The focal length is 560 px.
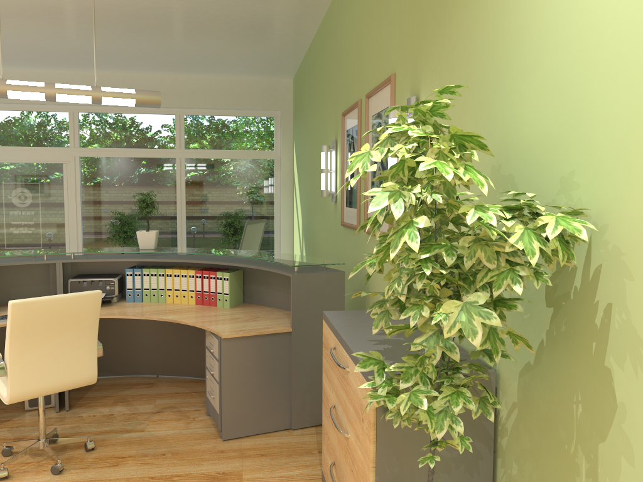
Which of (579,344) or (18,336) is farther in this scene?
(18,336)

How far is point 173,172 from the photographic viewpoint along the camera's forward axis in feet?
30.0

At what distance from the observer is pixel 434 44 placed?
2663 mm

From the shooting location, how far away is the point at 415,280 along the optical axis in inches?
61.3

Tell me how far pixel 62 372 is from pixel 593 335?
2.84m

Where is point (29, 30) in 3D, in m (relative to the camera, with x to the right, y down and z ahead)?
(-3.40, -2.45, 6.47)

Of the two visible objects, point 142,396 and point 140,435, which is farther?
point 142,396

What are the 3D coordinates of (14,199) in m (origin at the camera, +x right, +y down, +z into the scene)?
(-4.85, -0.65, 8.81)

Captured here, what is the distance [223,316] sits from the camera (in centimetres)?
410

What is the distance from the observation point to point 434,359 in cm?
156

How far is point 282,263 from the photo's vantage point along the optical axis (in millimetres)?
3842

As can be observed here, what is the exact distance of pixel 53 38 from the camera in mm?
6811

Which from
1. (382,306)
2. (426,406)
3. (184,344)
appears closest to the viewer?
(426,406)

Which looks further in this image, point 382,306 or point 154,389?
point 154,389

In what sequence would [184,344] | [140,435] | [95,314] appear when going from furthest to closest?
[184,344] → [140,435] → [95,314]

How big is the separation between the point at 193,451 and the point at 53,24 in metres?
5.14

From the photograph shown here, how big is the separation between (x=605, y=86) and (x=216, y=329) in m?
2.87

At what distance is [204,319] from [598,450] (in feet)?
9.76

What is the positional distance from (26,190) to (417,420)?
8.79 meters

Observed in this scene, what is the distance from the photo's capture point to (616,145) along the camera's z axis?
140cm

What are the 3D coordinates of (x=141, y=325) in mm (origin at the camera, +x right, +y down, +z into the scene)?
(-1579, 741, 4886)

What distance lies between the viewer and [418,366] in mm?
1552

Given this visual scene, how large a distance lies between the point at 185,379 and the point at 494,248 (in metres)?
3.96
